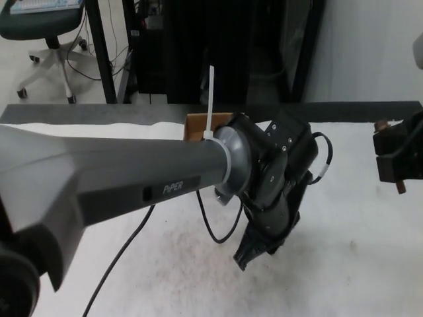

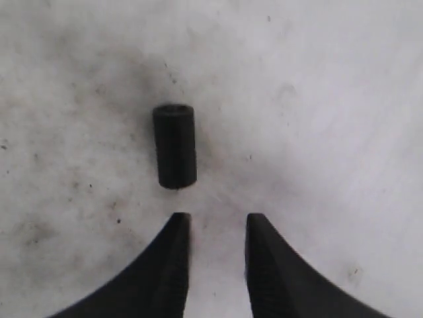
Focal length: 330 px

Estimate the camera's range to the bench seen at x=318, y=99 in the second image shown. 18.9 cm
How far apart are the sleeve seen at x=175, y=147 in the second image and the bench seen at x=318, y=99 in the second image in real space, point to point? 9.6 cm
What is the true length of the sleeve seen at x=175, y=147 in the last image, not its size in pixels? 3.8 cm
